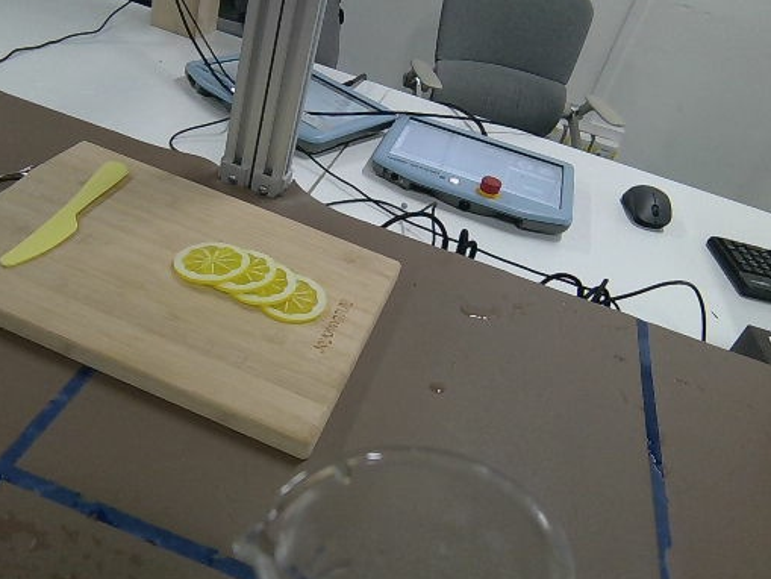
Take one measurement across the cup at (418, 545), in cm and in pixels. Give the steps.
Physical size ≈ 20.6 cm
Edges: (235, 545), (567, 545)
Size in the image = 567 - 235 = 332 px
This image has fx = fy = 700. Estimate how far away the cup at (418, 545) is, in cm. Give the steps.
Depth = focal length × physical size / size in the image = 700 × 20.6 / 332 = 43.4 cm
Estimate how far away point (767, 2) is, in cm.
215.9
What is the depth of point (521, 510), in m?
0.45
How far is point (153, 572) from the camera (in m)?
0.37
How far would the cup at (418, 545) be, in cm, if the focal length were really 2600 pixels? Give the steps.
Depth = focal length × physical size / size in the image = 2600 × 20.6 / 332 = 161.3 cm
